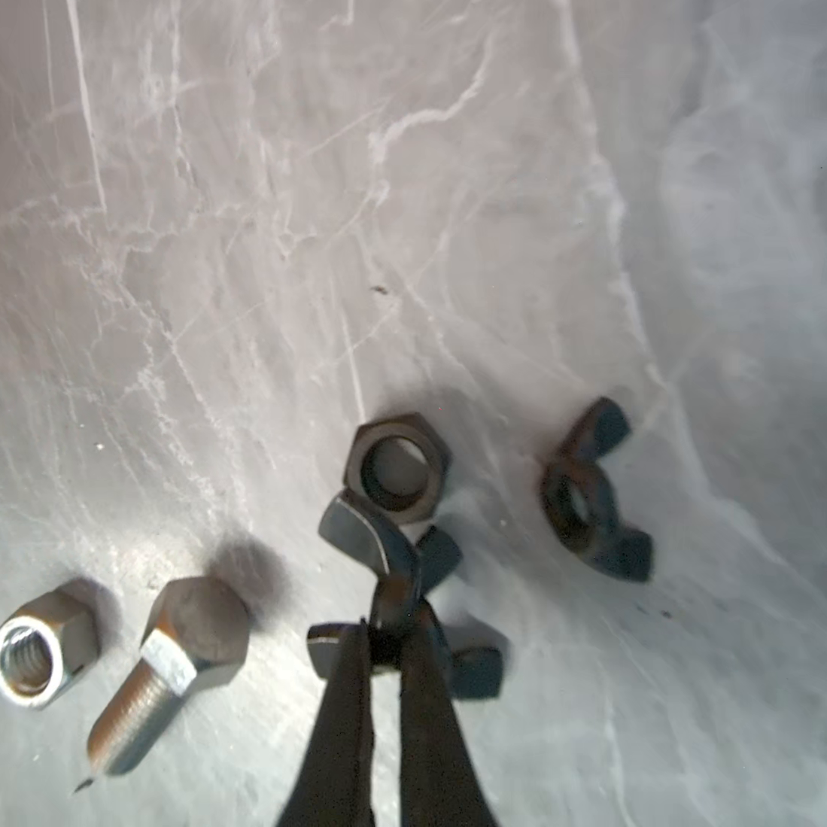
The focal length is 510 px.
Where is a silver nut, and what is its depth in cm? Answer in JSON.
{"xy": [44, 643], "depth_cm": 14.0}
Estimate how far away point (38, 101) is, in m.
0.15
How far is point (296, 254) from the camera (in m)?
0.14
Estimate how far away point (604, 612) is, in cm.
12.2
